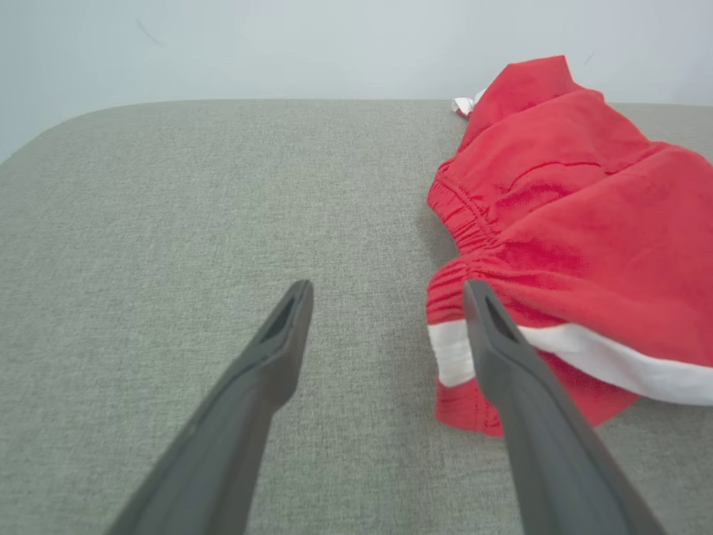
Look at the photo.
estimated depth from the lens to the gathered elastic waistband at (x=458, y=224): 18 cm
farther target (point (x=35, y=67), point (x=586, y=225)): Point (x=35, y=67)
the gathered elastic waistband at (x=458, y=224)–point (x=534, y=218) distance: 4 cm
